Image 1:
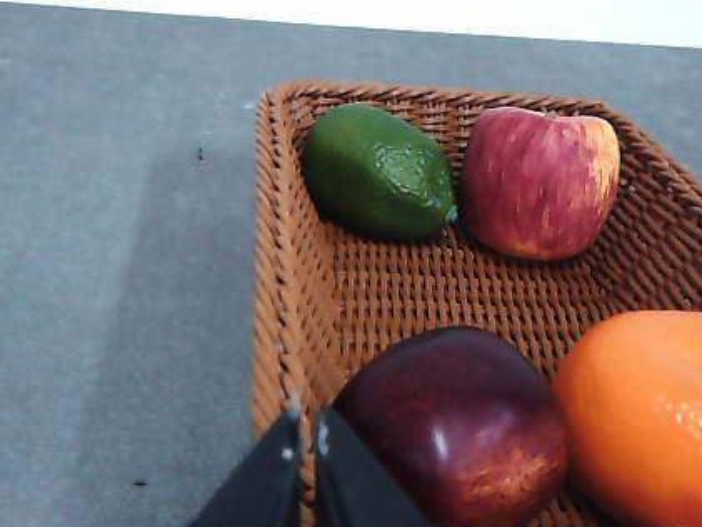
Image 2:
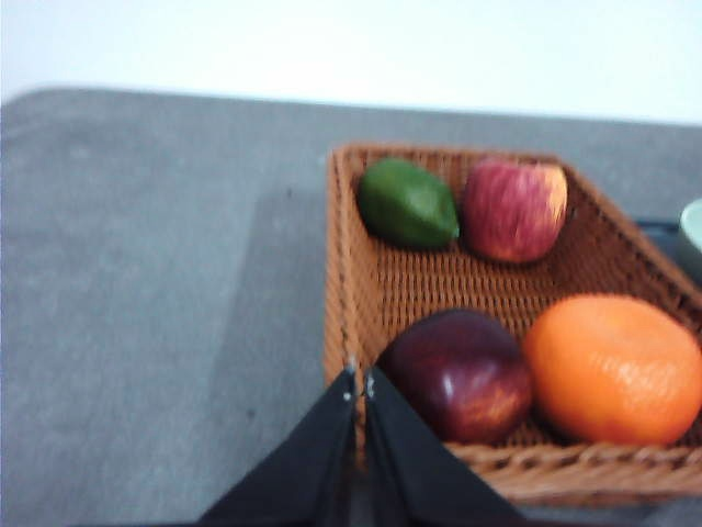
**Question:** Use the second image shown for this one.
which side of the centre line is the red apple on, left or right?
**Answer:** right

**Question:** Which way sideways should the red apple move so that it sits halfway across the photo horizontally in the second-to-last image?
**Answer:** left

